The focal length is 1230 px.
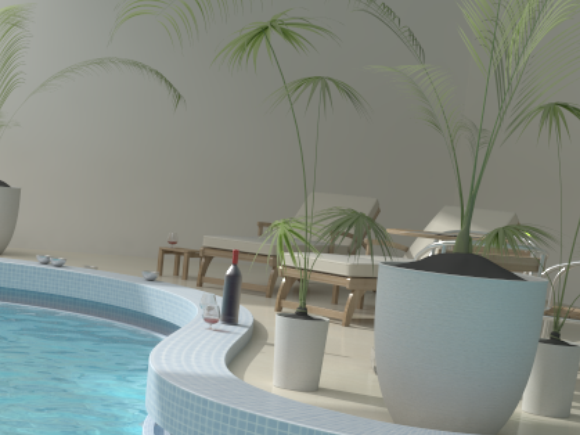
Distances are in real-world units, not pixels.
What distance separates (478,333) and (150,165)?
28.4 ft

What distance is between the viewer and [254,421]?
4483 millimetres

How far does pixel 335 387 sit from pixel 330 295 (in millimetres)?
4839

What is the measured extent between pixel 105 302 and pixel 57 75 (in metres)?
3.94

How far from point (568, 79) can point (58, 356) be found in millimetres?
6737

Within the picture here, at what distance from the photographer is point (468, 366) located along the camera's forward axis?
15.2 feet

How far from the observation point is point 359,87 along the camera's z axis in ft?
45.0

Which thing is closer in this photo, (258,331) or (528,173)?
(258,331)

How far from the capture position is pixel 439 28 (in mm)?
14008

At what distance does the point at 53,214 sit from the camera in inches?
496

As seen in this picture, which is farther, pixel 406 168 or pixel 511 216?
pixel 406 168

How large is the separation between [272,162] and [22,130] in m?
2.72

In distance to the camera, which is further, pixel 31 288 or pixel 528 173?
pixel 528 173

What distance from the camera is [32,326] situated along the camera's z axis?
8625 millimetres

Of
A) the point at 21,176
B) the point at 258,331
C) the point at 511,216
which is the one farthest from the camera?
the point at 21,176

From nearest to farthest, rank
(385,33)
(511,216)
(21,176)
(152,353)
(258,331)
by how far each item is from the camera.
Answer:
(152,353) < (258,331) < (511,216) < (21,176) < (385,33)

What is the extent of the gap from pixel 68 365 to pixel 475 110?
7.87m

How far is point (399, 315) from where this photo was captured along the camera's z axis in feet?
15.5

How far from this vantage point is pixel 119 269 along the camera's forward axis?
1112cm

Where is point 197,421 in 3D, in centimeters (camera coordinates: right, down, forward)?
(-36, 79, 473)

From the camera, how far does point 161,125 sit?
1296 centimetres

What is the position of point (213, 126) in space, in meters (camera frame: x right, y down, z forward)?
(-0.82, -0.96, 13.16)

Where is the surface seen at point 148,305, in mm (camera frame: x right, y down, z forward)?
(-1036, 644, 8940)
